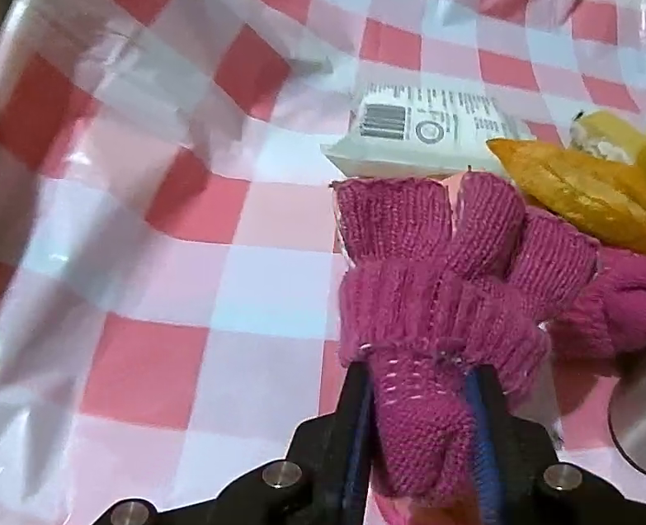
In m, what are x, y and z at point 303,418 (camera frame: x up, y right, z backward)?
(-0.067, -0.010, -0.214)

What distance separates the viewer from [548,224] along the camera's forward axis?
0.429 feet

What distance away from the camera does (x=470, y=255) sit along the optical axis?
12.6cm

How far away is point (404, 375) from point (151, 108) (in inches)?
9.45

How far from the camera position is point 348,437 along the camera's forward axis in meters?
0.088

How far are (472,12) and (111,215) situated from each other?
40.1 cm

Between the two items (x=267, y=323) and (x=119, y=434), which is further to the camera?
(x=267, y=323)

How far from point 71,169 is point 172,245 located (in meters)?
0.072

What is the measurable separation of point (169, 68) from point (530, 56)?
34.8 cm

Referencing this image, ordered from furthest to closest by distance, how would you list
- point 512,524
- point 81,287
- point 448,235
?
point 81,287 → point 448,235 → point 512,524

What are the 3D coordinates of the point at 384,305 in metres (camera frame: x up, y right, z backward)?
(-0.011, 0.015, -0.125)

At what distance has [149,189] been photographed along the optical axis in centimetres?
27.4

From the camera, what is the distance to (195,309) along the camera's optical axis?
250mm

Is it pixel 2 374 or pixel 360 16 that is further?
pixel 360 16

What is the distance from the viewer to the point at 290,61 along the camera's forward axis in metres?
0.364

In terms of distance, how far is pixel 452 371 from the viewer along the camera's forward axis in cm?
11.6

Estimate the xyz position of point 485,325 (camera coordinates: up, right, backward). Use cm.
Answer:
(-1.6, 3.9, -11.9)

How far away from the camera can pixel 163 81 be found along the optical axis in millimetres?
289

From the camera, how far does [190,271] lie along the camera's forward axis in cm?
26.5

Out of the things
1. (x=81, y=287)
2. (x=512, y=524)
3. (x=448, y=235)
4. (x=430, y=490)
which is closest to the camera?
(x=512, y=524)

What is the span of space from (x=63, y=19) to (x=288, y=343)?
21.8 centimetres

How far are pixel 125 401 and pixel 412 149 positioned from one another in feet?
0.655

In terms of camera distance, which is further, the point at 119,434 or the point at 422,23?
the point at 422,23
